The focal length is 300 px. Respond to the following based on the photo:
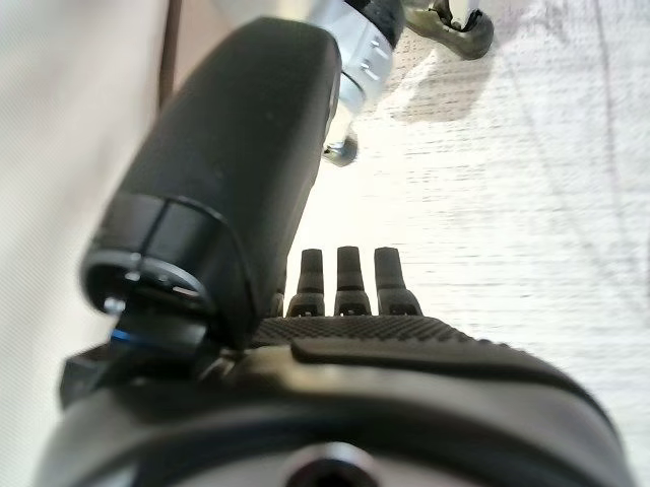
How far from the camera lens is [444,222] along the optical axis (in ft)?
1.762

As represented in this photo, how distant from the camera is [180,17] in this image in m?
0.425

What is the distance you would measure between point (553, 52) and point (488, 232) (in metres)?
0.308

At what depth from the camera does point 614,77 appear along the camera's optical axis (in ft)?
1.546

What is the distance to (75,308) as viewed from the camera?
1.120ft

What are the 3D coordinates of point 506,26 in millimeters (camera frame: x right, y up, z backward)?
(342, 358, -506)

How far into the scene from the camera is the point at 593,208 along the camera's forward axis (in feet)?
1.589

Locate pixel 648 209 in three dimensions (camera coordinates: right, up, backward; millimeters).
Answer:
(542, 50, -466)

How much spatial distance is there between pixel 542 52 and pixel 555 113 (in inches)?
4.03

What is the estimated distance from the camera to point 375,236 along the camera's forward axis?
56.6 centimetres

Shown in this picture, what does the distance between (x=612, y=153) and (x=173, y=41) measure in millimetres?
683

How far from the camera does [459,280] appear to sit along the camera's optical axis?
0.533 metres

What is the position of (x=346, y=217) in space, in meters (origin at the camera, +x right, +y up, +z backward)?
(0.088, 0.046, -0.578)

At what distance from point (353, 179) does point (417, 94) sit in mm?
180

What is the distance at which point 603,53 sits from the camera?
1.554ft

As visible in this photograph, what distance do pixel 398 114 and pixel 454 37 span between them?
0.455 feet

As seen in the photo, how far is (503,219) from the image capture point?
0.515m

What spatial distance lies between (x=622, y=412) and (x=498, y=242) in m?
0.331
